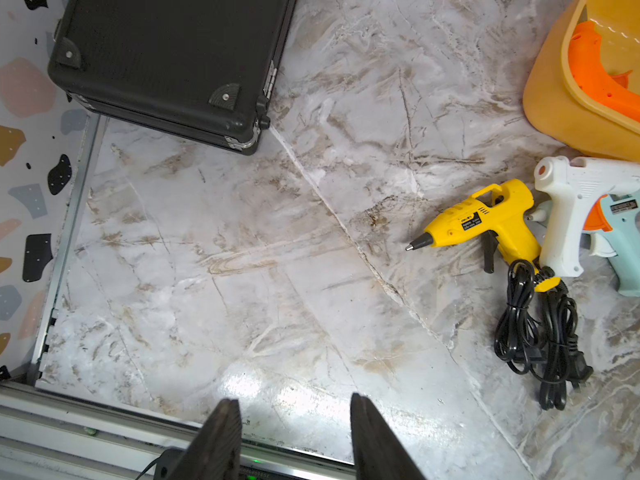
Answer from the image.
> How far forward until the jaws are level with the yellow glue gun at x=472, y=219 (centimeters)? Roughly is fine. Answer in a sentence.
The gripper's remaining advance to be level with the yellow glue gun at x=472, y=219 is 20 cm.
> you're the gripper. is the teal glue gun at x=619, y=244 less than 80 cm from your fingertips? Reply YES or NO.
YES
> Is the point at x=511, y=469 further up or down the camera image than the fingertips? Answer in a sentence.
The point at x=511, y=469 is further down in the camera image.
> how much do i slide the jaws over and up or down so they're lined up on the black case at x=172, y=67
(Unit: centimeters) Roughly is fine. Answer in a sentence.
Lining up the fingers on the black case means moving them 12 cm left and 12 cm up.
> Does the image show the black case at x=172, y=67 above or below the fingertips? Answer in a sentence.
The black case at x=172, y=67 appears above the fingertips in the image.
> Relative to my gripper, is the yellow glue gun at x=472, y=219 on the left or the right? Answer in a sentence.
The yellow glue gun at x=472, y=219 lies to the gripper's right.
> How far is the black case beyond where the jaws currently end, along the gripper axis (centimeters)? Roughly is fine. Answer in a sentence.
The forward distance from the fingertips along the approach axis to the black case is 25 cm.
